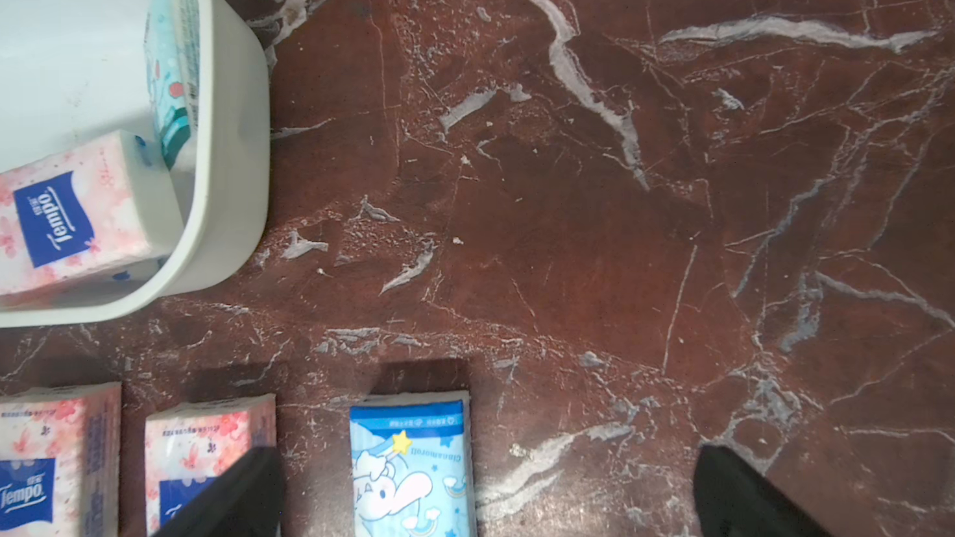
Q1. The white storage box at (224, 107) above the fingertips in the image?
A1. Yes

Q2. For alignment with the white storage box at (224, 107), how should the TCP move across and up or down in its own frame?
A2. Left: 114 mm, up: 44 mm

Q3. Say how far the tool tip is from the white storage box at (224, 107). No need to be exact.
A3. About 174 mm

